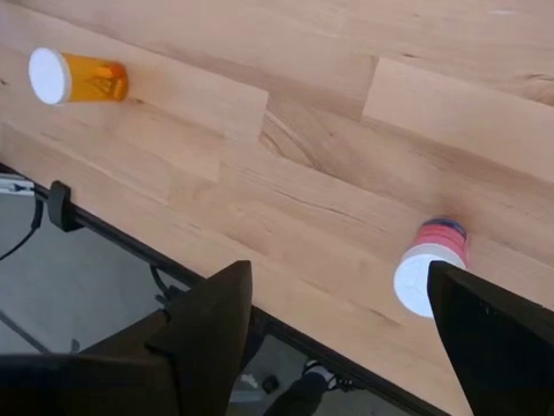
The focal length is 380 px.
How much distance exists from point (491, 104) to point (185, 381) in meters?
0.240

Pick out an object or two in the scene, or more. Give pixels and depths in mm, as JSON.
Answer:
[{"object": "pink bottle", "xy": [416, 281], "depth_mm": 198}]

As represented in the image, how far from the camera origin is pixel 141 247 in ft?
1.383

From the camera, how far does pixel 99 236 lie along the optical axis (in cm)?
49.1

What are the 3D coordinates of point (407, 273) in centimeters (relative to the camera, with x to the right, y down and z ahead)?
(7.2, 3.6, 20.0)

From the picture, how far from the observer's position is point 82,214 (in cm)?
46.2

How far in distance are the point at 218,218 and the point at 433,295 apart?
0.276 m

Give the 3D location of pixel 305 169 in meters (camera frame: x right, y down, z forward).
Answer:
(0.023, -0.031, 0.301)

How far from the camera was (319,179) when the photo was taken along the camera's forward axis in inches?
11.72

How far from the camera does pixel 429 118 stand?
0.807ft

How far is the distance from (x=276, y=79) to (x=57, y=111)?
282 millimetres

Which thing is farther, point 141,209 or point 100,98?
point 141,209

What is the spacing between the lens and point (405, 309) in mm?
286

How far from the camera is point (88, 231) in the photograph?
1.647ft

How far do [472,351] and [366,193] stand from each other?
20.7 centimetres

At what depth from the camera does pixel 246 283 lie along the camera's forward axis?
98 millimetres

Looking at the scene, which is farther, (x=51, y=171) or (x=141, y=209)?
(x=51, y=171)

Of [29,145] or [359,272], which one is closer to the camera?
[359,272]
